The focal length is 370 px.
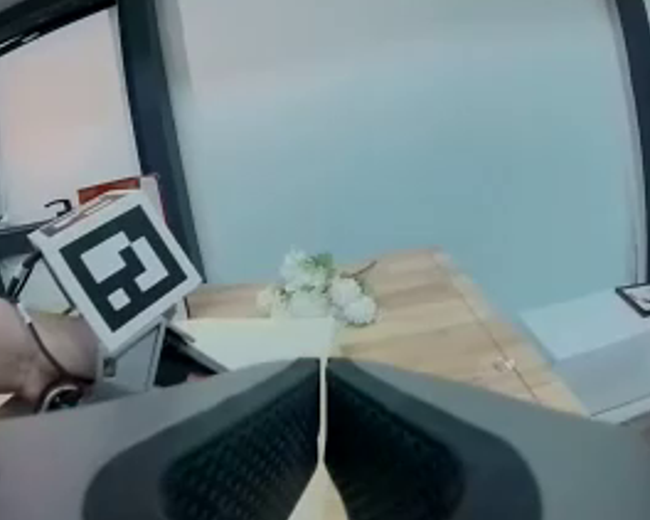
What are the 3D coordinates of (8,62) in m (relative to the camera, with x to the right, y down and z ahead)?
(-1.253, -0.703, 1.048)

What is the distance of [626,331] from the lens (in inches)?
36.94

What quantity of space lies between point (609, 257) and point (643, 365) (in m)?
0.429

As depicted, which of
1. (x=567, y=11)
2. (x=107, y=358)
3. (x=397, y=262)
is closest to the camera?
(x=107, y=358)

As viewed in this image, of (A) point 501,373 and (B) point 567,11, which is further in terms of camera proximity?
(B) point 567,11

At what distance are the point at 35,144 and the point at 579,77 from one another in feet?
6.534

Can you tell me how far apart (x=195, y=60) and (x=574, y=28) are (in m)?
1.308

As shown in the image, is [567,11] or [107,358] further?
[567,11]

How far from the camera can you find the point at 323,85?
105.8 centimetres

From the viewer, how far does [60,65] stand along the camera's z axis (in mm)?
1052

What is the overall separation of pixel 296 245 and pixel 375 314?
2.319 ft

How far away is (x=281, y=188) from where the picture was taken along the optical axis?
3.791 ft

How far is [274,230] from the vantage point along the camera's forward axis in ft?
3.924

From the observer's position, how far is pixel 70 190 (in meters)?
1.195

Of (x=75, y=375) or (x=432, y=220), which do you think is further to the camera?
(x=432, y=220)

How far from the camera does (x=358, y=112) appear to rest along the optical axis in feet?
3.533

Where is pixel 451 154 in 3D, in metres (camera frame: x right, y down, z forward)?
(0.402, -0.322, 1.102)

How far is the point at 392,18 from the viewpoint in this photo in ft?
3.246

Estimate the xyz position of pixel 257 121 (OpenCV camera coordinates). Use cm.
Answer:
(-21.5, -42.8, 110.0)

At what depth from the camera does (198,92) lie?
42.68 inches

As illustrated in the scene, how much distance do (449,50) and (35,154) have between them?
5.039 feet

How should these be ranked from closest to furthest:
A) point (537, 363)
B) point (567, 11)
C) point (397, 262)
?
point (537, 363) < point (397, 262) < point (567, 11)

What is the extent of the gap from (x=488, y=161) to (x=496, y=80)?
0.872 ft
